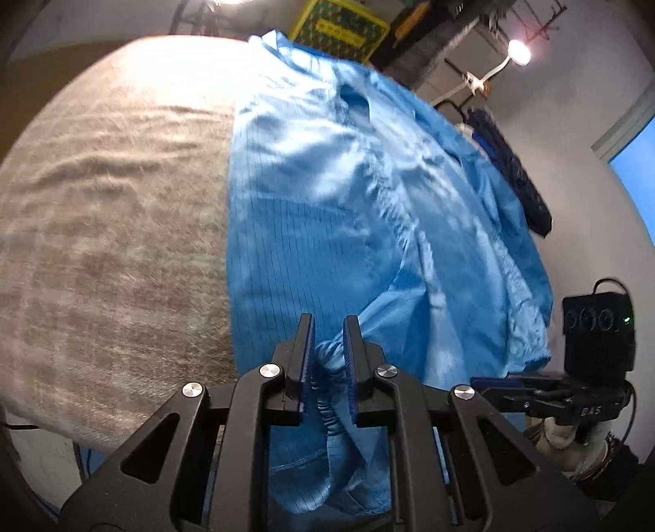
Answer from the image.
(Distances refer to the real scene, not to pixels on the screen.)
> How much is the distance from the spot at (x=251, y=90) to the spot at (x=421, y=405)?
roughly 13.4 inches
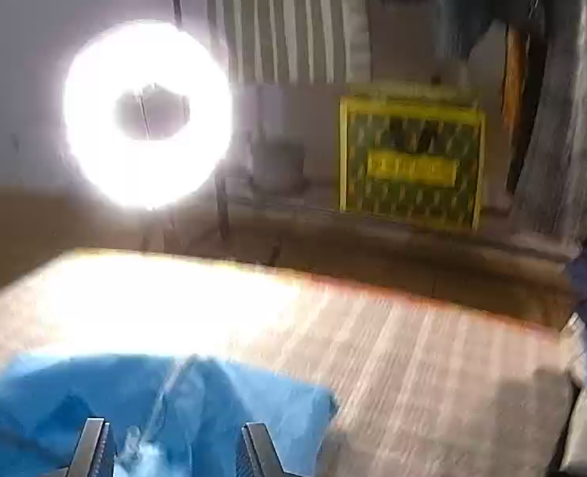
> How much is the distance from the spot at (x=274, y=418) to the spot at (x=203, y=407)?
roughly 2.6 inches
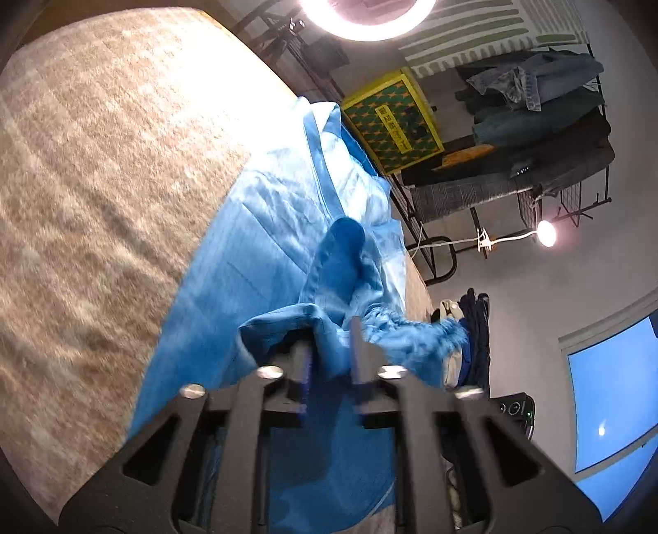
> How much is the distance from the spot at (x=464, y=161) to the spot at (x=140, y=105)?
roughly 41.3 inches
